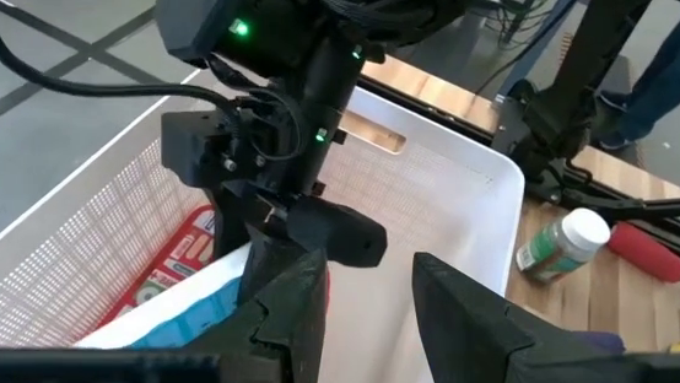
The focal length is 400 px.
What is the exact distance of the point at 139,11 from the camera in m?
1.99

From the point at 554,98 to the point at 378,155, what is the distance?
0.30m

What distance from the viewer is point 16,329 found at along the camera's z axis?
0.26 meters

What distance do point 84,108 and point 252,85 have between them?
1.70 m

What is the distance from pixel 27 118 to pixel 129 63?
0.47 meters

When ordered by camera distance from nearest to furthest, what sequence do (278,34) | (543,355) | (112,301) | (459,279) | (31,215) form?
(543,355), (459,279), (278,34), (31,215), (112,301)

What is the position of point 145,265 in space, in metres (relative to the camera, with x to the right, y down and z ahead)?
(-0.181, 0.069, 0.367)

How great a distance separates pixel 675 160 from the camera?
2.16 metres

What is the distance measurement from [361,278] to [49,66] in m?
1.84

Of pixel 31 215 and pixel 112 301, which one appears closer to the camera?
pixel 31 215

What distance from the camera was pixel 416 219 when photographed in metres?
0.43

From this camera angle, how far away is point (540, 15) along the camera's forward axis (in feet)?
8.11

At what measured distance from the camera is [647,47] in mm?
2812

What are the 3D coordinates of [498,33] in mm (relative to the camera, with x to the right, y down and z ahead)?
(976, -968, 2453)

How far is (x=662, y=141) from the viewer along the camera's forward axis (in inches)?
88.00

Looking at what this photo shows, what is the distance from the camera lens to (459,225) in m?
0.41

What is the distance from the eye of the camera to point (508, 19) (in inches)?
99.46

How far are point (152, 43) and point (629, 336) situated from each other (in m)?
2.05

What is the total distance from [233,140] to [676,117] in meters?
3.08

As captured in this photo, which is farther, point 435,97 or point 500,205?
point 435,97

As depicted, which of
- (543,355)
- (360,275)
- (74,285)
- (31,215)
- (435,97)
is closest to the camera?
(543,355)

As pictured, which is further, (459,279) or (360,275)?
(360,275)

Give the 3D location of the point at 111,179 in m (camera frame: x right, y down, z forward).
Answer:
(-0.170, -0.009, 0.294)
